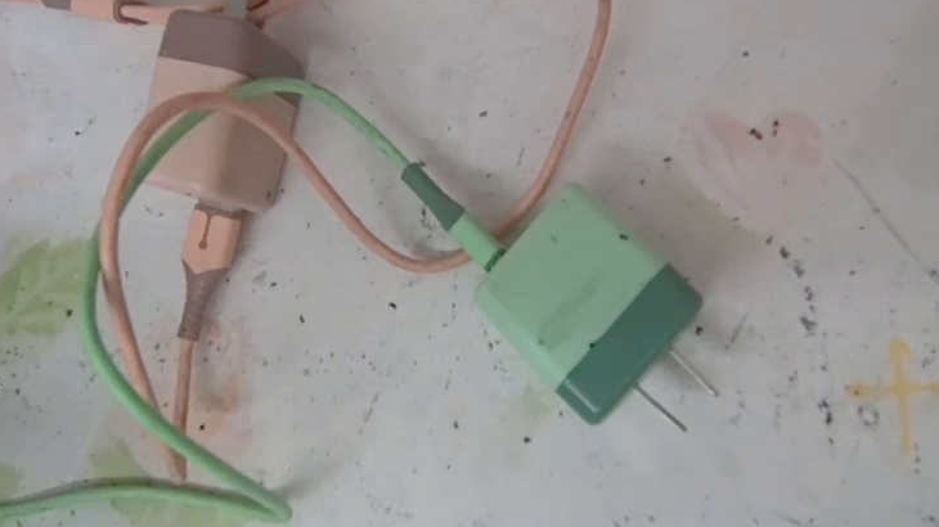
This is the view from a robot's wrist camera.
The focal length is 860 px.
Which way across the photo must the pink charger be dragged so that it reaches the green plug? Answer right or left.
right
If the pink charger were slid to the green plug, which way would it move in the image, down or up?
down
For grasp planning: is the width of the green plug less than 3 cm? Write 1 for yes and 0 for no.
0
